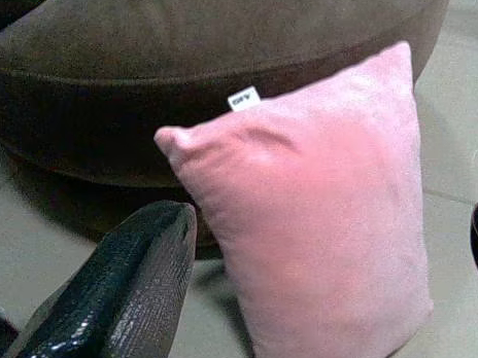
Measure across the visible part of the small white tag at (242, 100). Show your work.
Actual size ≈ 3.2 cm
Edge pixels: (229, 107), (258, 93)
Apparent size = √((258 − 229)² + (107 − 93)²) = 32 px
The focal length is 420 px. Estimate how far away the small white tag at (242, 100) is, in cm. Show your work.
Distance from the camera = focal length × actual size / apparent size = 420 × 3.2 / 32 = 42.0 cm
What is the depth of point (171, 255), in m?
0.086
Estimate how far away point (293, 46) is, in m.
0.436
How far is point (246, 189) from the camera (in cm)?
38.0
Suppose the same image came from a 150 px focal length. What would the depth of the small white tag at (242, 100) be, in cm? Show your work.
Distance from the camera = focal length × actual size / apparent size = 150 × 3.2 / 32 = 15.0 cm
